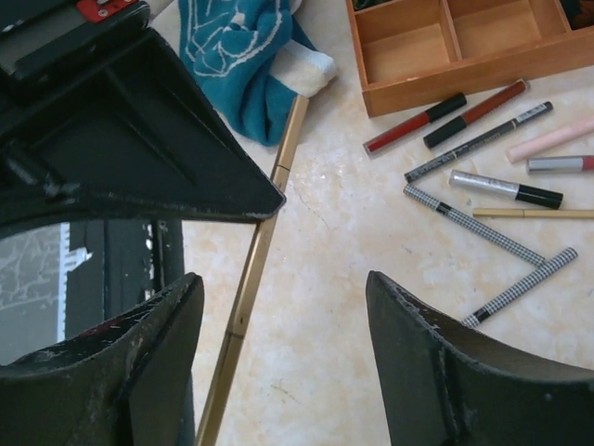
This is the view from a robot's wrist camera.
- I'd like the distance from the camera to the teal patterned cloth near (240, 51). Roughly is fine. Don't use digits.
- thirty-nine centimetres
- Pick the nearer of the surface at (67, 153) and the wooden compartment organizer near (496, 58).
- the surface at (67, 153)
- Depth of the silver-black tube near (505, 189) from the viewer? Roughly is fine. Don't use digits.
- thirty-four centimetres
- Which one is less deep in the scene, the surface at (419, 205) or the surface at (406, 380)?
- the surface at (406, 380)
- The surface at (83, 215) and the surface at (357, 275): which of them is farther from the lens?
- the surface at (357, 275)
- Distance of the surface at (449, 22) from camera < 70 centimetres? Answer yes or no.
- yes
